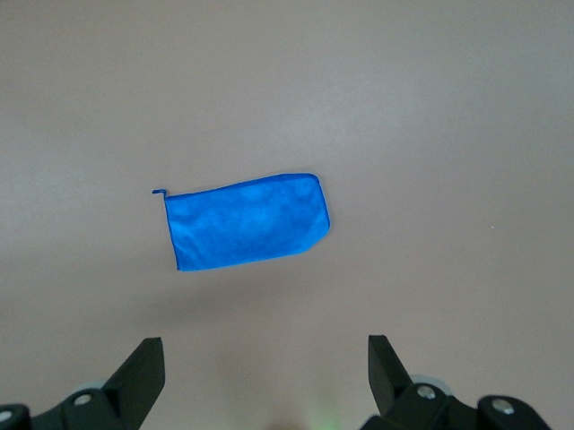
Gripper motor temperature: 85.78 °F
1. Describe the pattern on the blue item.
plain, no printed pattern
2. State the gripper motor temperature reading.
85.78 °F
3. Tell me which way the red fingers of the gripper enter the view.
The gripper fingers are black, not red, and they enter from the bottom of the view.
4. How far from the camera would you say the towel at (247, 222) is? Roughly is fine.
25 inches.
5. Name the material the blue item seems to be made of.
soft fabric
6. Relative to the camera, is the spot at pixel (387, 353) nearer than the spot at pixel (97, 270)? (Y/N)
Y.
